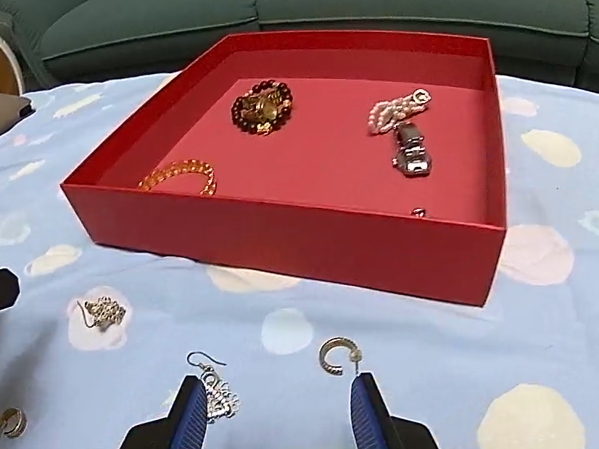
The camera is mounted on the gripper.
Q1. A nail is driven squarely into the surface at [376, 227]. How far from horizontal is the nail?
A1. 2°

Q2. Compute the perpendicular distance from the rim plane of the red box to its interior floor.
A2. 1.9 inches

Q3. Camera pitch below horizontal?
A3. 42°

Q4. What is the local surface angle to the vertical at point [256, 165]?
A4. 89°

